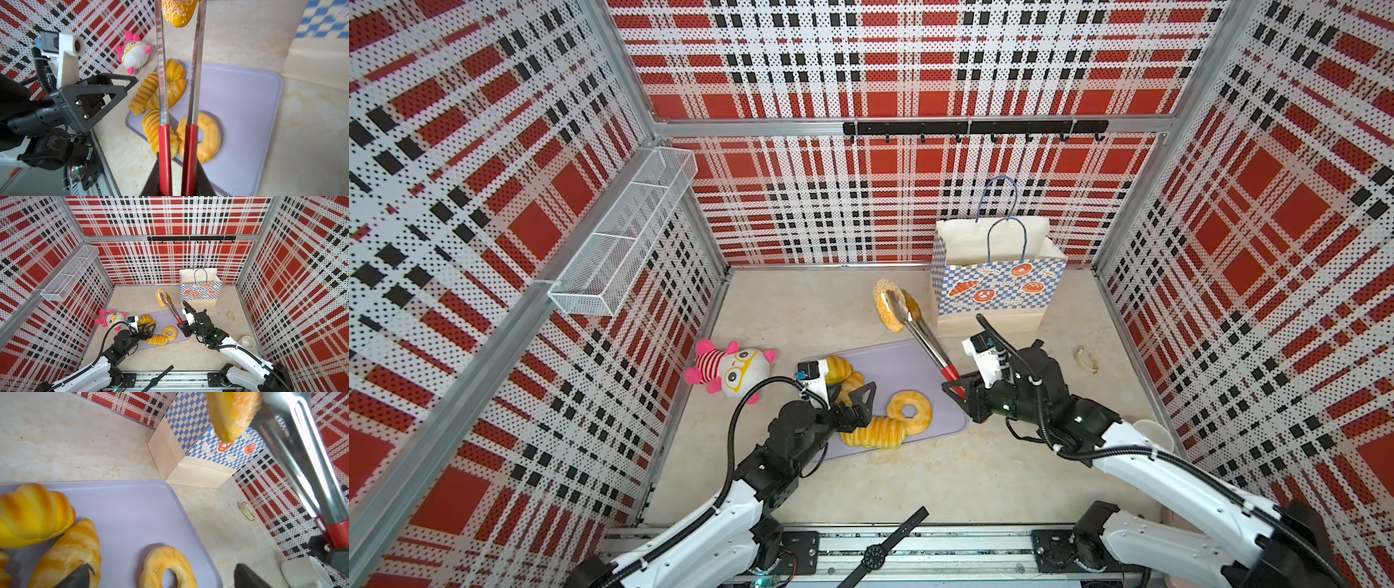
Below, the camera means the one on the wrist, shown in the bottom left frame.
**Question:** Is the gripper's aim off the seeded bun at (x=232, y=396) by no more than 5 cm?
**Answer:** nope

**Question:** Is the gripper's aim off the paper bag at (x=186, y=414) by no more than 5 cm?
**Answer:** nope

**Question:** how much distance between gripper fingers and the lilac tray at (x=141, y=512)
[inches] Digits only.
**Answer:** 8.8

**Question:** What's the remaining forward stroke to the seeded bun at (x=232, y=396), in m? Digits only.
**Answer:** 0.088

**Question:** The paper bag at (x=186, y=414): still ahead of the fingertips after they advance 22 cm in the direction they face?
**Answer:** yep

